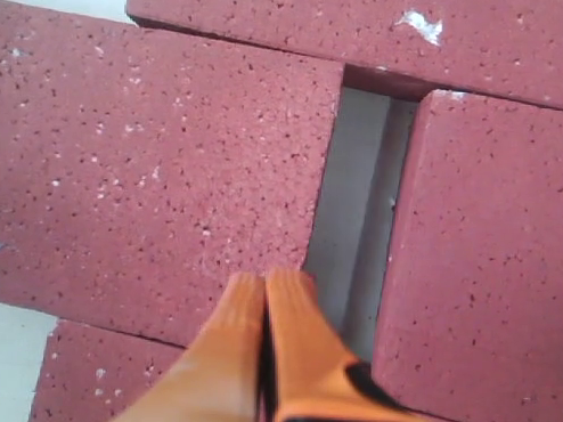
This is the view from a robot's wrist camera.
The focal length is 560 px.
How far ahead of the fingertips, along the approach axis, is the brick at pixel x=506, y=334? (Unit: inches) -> Approximately 2.7 inches
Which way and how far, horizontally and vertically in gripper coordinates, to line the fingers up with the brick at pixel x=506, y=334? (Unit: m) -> 0.087 meters right; 0.057 meters down
